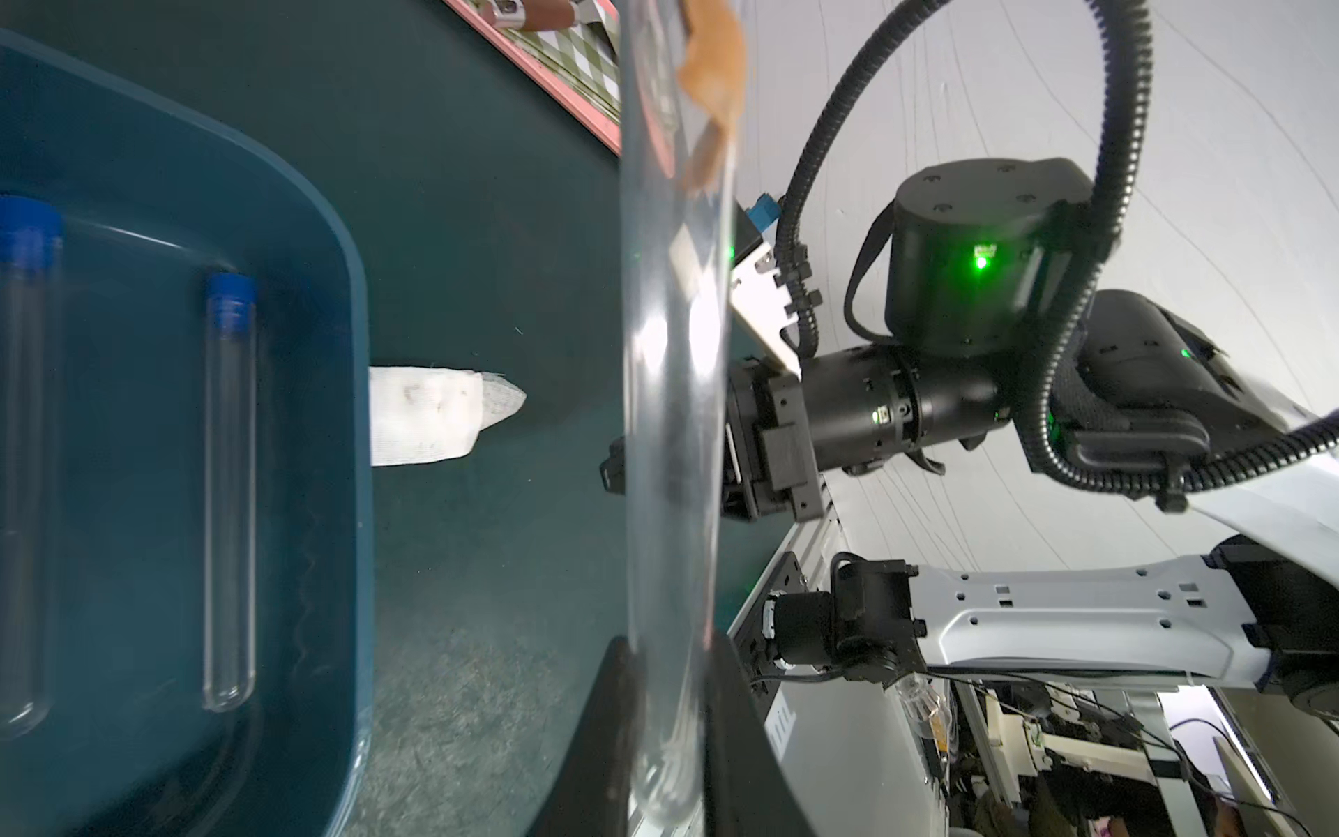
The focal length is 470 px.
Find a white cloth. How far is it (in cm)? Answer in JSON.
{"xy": [434, 408], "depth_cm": 24.4}
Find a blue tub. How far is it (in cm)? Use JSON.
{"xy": [178, 201], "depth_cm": 18.0}
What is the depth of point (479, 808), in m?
0.23
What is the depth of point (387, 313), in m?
0.26
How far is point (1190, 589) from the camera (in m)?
0.33
